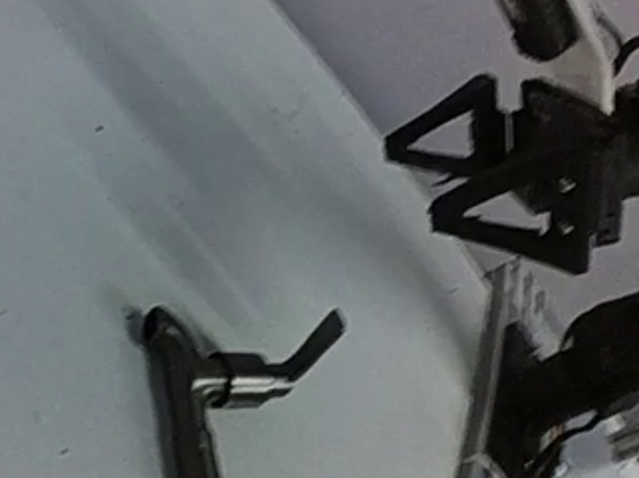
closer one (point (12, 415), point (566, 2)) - point (12, 415)
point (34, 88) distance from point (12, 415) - 0.19 m
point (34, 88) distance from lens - 0.35 m
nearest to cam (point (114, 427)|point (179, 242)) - point (114, 427)
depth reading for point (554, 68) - 0.33 m
